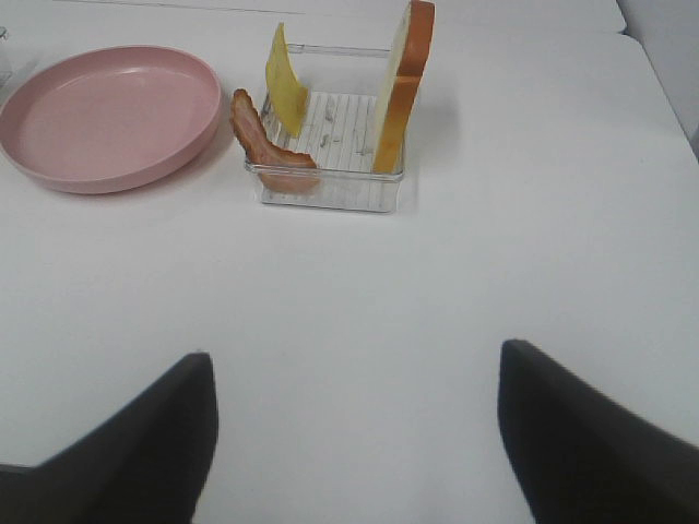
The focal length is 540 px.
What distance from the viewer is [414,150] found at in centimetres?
52.5

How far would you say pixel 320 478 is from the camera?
0.33 m

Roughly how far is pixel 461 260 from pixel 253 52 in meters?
0.36

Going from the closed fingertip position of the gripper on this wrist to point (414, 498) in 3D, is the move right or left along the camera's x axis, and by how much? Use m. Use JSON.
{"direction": "right", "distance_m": 0.038}

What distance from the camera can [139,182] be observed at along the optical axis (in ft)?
1.56

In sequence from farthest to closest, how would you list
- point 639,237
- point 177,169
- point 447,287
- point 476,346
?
point 177,169 > point 639,237 > point 447,287 > point 476,346

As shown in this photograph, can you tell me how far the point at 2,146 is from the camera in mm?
475

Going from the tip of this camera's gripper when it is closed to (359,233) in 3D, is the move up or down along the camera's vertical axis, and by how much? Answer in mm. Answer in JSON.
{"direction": "up", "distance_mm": 39}

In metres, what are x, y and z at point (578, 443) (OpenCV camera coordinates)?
(0.035, 0.031, 0.085)

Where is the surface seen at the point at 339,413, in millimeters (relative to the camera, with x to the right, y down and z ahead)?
(-7, 112, 357)

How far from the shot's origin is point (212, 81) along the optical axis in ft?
1.80

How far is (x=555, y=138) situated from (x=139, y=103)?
0.42m

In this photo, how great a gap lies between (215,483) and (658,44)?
0.61 m

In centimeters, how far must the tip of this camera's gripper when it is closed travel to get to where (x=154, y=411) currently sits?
4.4

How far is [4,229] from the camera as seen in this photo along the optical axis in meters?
0.46

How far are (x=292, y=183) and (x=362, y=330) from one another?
5.51 inches

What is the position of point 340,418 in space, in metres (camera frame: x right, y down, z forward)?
(-0.006, 0.115, 0.355)

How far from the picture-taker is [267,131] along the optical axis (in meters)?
0.50

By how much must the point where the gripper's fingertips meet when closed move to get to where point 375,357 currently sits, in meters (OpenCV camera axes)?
(0.017, 0.050, 0.263)

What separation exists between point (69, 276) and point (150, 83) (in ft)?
0.80

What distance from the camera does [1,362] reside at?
1.251 feet

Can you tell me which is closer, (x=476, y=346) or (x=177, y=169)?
(x=476, y=346)

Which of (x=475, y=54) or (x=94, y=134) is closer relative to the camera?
(x=94, y=134)

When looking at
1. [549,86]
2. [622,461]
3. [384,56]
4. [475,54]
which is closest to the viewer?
[622,461]

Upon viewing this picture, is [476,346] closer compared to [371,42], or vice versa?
[476,346]

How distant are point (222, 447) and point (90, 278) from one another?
178 millimetres

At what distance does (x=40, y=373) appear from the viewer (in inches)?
14.81
